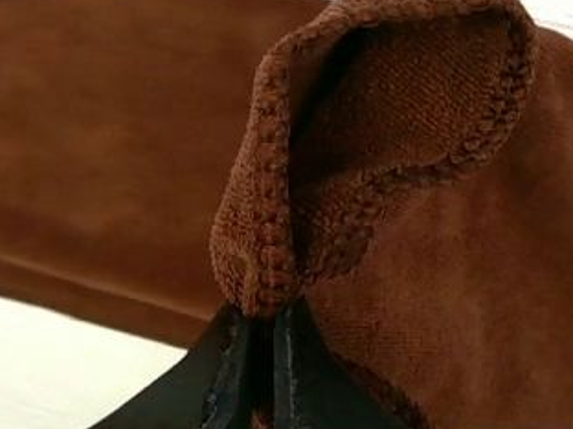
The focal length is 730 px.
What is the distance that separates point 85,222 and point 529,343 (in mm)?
173

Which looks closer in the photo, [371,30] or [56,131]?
[371,30]

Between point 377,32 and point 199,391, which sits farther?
point 377,32

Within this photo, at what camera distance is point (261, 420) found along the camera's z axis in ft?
0.36

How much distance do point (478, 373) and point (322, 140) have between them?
110 millimetres

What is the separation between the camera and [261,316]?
128 millimetres

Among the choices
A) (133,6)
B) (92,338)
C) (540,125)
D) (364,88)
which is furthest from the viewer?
(92,338)

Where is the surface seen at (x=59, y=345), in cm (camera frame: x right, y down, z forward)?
(-9.7, 5.6, 31.1)

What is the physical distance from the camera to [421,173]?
14.3 cm

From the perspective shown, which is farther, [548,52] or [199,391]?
[548,52]

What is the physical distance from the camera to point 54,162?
286 mm

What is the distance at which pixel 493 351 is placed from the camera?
231 millimetres

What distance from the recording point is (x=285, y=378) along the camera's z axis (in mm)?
97

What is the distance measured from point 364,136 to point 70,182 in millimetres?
172

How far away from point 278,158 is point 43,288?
7.99 inches

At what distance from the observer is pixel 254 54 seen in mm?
265

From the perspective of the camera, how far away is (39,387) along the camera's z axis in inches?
12.54

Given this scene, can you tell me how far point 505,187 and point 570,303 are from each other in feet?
0.17

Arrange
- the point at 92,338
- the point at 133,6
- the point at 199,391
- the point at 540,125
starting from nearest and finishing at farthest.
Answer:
the point at 199,391, the point at 540,125, the point at 133,6, the point at 92,338

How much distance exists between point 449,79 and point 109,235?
181 millimetres

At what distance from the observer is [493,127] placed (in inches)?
5.60

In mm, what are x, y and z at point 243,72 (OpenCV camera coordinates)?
(-16, -52, 267)

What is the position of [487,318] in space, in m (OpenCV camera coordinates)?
(0.064, 0.033, 0.229)
